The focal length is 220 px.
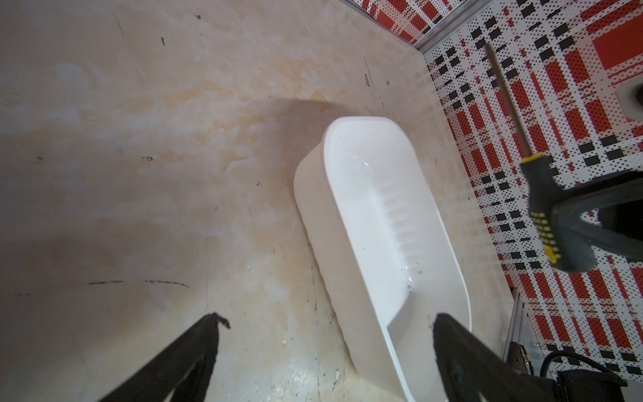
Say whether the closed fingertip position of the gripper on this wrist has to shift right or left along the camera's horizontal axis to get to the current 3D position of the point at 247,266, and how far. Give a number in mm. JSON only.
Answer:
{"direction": "left", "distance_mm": 59}

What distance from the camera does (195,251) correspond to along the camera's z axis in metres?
0.158

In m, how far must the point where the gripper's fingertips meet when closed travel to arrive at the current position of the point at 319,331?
0.122

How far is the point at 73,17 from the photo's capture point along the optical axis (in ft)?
0.504

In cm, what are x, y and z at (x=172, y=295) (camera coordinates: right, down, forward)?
(-9.6, 5.8, 14.3)

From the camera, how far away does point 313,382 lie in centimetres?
18.5

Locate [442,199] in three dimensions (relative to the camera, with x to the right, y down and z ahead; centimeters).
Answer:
(24.9, 0.2, 46.4)

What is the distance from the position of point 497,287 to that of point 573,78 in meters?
0.480

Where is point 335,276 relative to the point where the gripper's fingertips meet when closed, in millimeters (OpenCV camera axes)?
(11, 12, 98)

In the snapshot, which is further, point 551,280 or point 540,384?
point 551,280

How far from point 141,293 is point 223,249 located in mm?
53

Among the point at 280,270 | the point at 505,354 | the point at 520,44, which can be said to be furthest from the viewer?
the point at 520,44

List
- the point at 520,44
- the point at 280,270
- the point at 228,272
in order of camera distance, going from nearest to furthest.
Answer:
the point at 228,272
the point at 280,270
the point at 520,44

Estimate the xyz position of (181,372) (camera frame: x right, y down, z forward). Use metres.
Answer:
(-0.045, 0.052, 0.072)

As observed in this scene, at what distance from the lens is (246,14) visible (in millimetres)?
256

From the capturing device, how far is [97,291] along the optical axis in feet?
0.405

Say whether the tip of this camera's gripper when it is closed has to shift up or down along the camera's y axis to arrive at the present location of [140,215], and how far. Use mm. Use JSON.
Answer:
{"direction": "up", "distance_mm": 40}

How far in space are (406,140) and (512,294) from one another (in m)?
0.630

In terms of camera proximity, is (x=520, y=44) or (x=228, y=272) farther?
(x=520, y=44)

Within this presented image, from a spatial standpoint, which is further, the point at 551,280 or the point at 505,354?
the point at 551,280

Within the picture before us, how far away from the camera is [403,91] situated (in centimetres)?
48.7

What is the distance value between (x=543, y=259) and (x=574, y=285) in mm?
76

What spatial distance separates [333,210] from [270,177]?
7.7cm

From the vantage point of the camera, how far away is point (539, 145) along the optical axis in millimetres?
564

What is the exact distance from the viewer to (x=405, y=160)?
0.914ft

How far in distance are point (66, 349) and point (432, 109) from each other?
0.693m

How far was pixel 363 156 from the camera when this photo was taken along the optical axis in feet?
0.986
